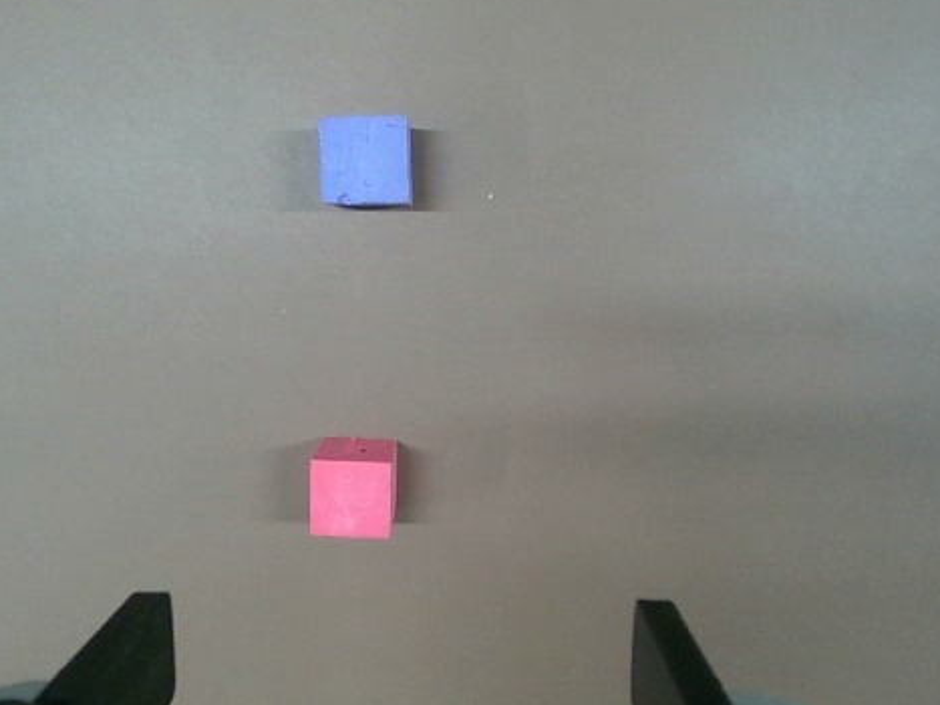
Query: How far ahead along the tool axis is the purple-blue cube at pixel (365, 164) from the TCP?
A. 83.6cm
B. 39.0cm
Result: B
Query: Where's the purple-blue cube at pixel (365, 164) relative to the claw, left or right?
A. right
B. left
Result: B
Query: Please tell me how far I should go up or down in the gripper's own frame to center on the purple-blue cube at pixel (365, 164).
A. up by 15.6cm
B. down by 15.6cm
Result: A
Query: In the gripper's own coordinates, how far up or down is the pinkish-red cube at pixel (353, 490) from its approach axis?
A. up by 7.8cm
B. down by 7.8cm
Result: B
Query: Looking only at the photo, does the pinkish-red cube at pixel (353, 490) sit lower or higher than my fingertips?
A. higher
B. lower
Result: A
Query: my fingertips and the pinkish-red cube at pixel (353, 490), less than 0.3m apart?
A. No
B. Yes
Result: A
